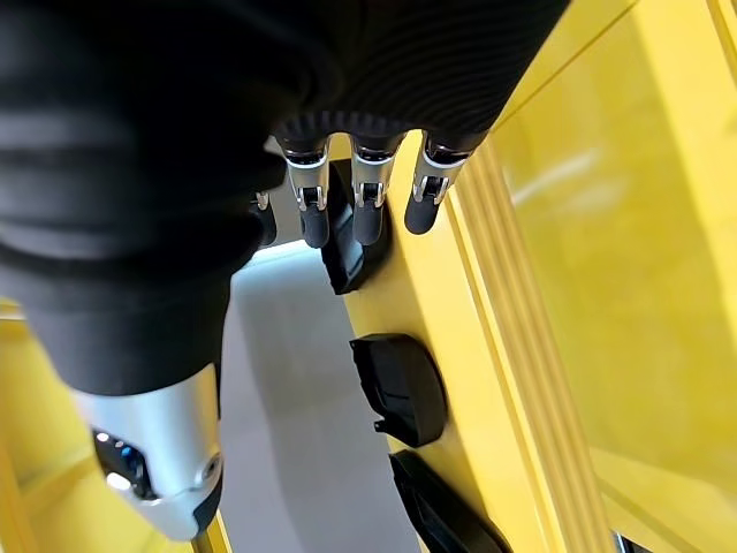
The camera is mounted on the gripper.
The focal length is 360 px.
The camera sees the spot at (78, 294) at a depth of 5.0 centimeters.
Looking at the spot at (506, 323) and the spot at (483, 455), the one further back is the spot at (483, 455).
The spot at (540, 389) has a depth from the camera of 27.7 centimeters.
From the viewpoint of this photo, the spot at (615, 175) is 49.5 centimeters away.
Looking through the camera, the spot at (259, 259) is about 107.3 centimeters away.
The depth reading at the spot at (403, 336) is 41.6 centimeters.
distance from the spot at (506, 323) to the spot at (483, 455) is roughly 15.4 centimeters
